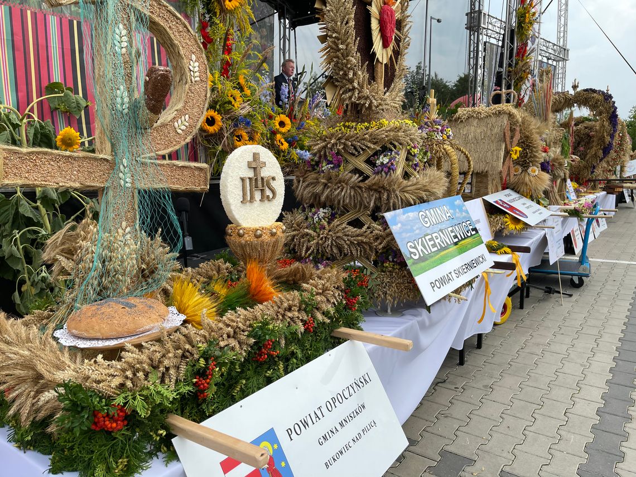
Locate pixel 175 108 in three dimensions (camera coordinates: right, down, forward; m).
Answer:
(-0.48, -0.43, 1.47)

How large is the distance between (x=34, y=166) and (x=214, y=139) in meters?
2.43

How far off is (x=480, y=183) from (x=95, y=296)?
3529mm

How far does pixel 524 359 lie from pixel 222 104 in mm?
3039

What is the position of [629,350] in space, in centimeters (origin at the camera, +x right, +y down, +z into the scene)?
(252, 91, 357)

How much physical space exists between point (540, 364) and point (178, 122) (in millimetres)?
3136

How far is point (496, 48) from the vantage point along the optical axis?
8.55 metres

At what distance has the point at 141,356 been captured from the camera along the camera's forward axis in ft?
3.26

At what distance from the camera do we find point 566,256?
252 inches

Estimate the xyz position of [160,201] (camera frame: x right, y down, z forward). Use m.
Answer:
(-0.53, -0.12, 1.48)

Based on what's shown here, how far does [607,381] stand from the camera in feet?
9.96

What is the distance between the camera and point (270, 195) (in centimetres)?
166

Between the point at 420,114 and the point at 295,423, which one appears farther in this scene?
the point at 420,114

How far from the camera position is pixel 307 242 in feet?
6.87

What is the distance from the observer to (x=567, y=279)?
5.82 m

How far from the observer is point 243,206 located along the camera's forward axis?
1566 millimetres

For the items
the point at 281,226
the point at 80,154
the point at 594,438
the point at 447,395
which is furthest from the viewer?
the point at 447,395

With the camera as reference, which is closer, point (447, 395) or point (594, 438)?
point (594, 438)

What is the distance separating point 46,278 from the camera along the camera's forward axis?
86.9 inches

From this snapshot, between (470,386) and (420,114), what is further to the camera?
(420,114)

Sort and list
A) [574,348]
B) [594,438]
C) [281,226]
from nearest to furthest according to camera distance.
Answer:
[281,226]
[594,438]
[574,348]

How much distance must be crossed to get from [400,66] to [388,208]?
2.59 feet

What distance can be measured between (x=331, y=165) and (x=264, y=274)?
71 cm
